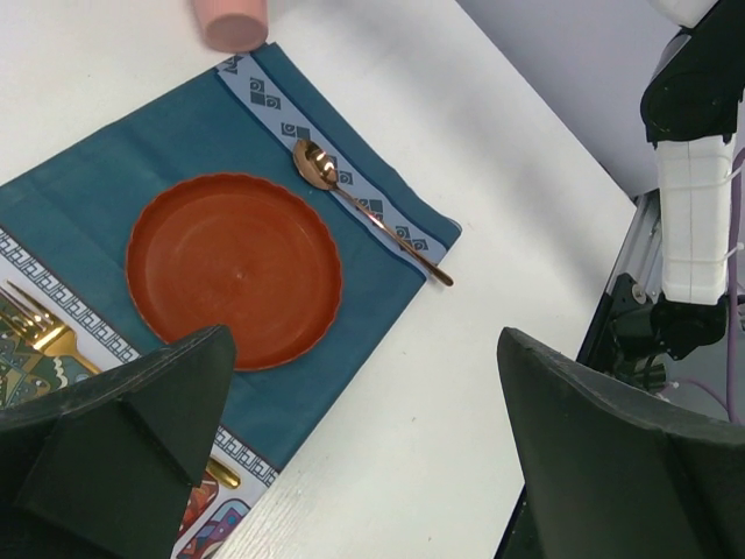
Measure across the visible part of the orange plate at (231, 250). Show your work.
Real span: about 17.9 cm
Edge pixels: (133, 230), (338, 306)
Apparent span = sqrt((338 - 133)^2 + (306 - 230)^2) = 219 px
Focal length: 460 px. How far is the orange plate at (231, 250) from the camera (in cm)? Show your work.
Depth = focal length * real span / apparent span = 460 * 17.9 / 219 = 37.6 cm
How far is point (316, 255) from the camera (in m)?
0.430
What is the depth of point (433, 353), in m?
0.466
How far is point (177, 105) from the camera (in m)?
0.416
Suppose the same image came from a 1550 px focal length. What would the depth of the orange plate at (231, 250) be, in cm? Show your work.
Depth = focal length * real span / apparent span = 1550 * 17.9 / 219 = 126.7 cm
